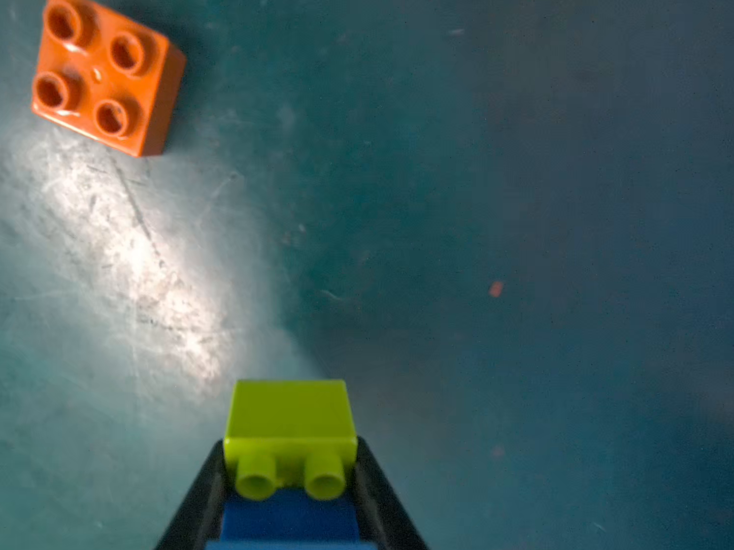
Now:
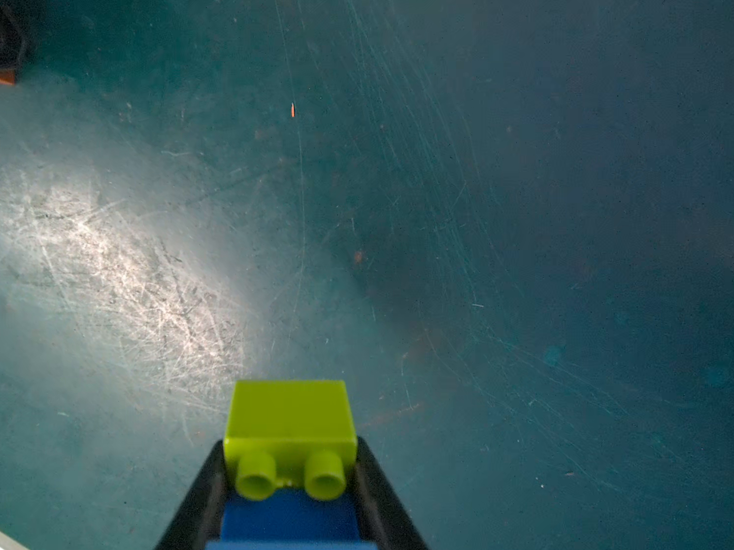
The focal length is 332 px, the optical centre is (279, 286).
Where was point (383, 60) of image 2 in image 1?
[642, 268]
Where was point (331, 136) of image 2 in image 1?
[543, 332]
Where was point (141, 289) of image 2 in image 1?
hidden
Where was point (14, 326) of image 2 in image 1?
[79, 432]
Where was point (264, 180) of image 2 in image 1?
[446, 357]
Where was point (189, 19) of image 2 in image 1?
[440, 151]
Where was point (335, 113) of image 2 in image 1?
[560, 309]
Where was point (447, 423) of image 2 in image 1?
out of view
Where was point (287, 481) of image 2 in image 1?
moved
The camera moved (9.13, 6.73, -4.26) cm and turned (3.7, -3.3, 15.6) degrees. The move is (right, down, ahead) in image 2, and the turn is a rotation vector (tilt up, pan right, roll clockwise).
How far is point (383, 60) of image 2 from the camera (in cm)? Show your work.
Same point in image 1: (642, 268)
Lens distortion: small, but non-square pixels can throw off triangulation
Estimated depth ≈ 16.5 cm
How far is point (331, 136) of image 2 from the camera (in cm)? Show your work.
Same point in image 1: (543, 332)
Lens distortion: small, but non-square pixels can throw off triangulation
Estimated depth ≈ 17.2 cm
